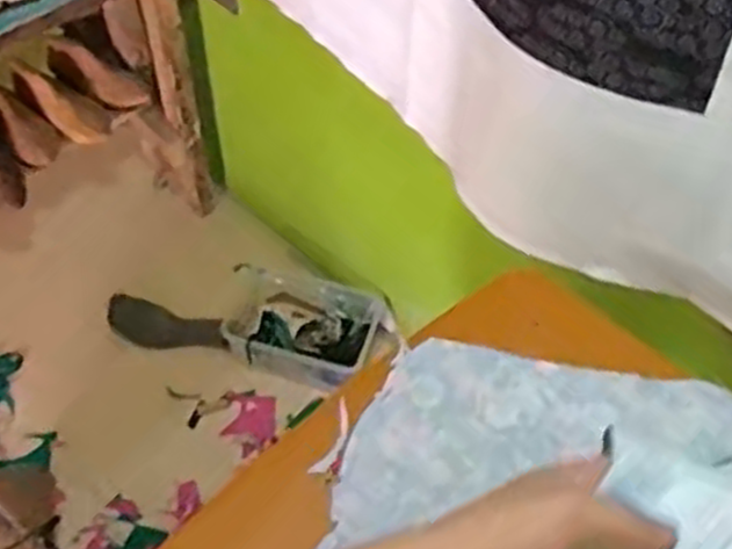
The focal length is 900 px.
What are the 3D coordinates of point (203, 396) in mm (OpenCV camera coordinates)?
(-255, 187, 1459)

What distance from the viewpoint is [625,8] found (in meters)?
0.662

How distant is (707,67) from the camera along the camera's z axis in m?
0.670

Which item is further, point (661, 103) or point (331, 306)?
point (331, 306)

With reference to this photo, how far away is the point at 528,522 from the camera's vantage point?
39.5 cm

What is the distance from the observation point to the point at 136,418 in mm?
1452

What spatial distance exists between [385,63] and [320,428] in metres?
0.473

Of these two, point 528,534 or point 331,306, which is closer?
point 528,534

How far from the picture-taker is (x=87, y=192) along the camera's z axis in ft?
5.426

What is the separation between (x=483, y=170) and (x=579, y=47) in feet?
0.763

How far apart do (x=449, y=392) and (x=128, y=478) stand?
856mm

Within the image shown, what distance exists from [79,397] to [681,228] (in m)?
1.009

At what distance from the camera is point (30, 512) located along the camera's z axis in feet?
3.655

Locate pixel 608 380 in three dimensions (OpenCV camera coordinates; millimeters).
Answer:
(190, 80, 712)

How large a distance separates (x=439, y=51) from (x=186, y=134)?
0.717 metres

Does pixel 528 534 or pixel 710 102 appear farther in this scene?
pixel 710 102

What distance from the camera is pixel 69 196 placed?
1.650 meters

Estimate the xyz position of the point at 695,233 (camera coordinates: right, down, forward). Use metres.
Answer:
(0.292, -0.038, 0.790)

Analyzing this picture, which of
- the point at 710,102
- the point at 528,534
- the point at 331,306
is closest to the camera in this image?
the point at 528,534

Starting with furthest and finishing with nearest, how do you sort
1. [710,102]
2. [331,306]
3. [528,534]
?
[331,306], [710,102], [528,534]

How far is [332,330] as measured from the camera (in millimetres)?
1512

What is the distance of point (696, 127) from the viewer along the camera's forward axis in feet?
2.334

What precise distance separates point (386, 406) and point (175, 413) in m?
0.828
